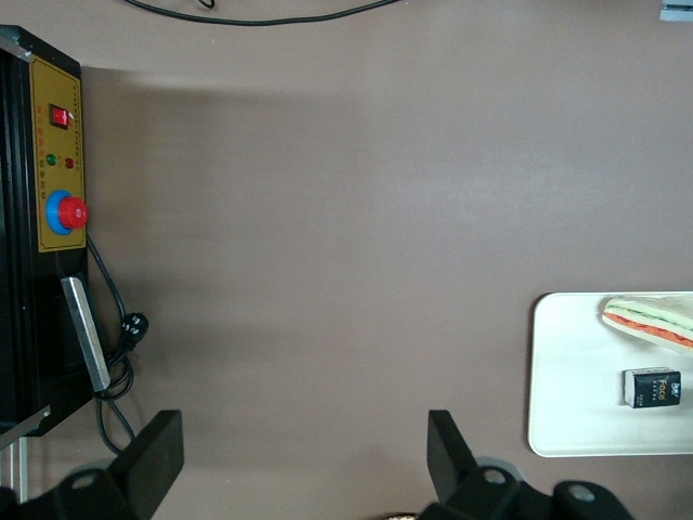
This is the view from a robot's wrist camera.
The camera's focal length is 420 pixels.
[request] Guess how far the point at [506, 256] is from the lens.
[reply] 60.3 centimeters
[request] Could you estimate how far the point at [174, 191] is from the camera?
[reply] 57.0 centimeters
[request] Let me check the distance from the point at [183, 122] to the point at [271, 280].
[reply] 24.2 centimeters
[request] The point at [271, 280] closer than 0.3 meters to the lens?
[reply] no
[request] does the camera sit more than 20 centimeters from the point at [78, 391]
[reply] yes
